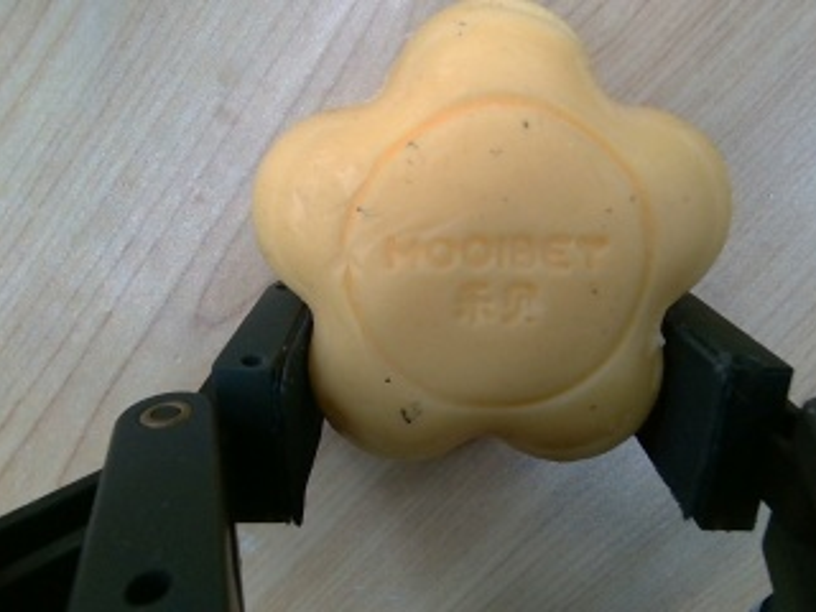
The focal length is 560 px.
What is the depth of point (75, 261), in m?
0.104
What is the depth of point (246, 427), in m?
0.068
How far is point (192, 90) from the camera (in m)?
0.097
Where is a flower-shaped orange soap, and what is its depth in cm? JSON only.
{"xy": [493, 210], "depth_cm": 5.8}
